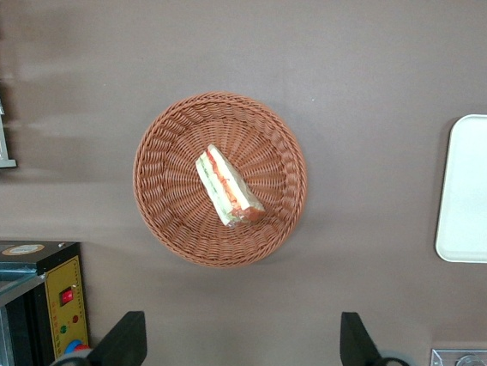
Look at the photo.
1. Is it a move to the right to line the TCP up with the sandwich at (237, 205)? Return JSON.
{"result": false}
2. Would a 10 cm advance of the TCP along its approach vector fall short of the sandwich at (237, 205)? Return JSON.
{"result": true}
